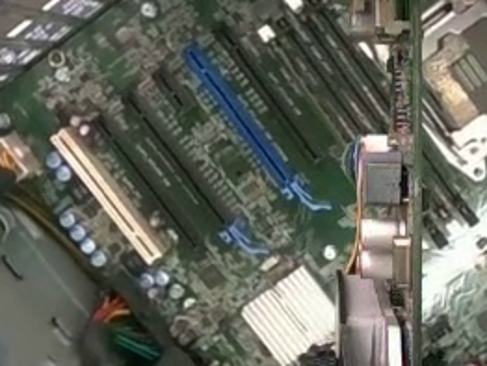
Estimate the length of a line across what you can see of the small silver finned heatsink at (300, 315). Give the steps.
Real size ~ 4.5 cm
Endpoints: (262, 343), (327, 297)
Size in the image = sqrt((327 - 262)**2 + (343 - 297)**2) = 80 px
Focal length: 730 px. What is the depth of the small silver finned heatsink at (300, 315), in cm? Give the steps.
Depth = focal length * real size / size in the image = 730 * 4.5 / 80 = 41.1 cm
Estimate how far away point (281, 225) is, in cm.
40.7
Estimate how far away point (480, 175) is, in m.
0.407
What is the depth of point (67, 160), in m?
0.388
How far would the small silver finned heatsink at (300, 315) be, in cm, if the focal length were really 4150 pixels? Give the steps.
Depth = focal length * real size / size in the image = 4150 * 4.5 / 80 = 233.4 cm
